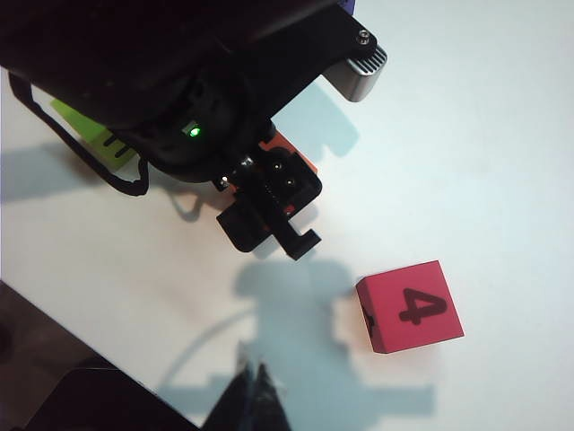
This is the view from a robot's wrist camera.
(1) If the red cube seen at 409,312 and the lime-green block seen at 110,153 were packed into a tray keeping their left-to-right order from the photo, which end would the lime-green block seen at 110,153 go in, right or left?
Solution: left
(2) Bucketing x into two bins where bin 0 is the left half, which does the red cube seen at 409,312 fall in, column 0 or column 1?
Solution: column 1
